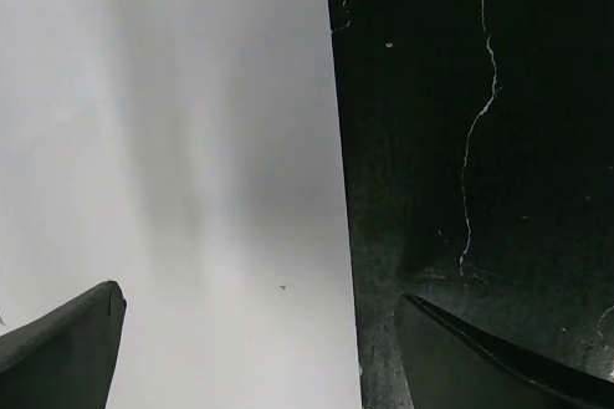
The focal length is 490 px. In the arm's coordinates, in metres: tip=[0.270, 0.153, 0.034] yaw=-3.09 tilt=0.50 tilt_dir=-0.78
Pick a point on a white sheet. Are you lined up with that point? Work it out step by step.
White sheet: at (126, 124)
Going straight down, the gripper lands at: (277, 267)
Offset right in the image ≈ -0.051 m
Offset up in the image ≈ 0.046 m
Image right, in the arm's axes = (cos(yaw), sin(yaw)) = (cos(-3.09), sin(-3.09)) = (-0.999, -0.052)
Image up, in the arm's axes = (-sin(yaw), cos(yaw)) = (0.052, -0.999)
Move = offset right × image right + offset up × image up = -0.051 × (-0.999, -0.052) + 0.046 × (0.052, -0.999) = (0.053, -0.043) m
Goal = tip + move = (0.270, 0.153) + (0.053, -0.043) = (0.323, 0.110) m
Length of the move = √(0.053² + (-0.043)²) = 0.068 m
Lined up (within 0.02 m)? 0.068 ≥ 0.02, so no
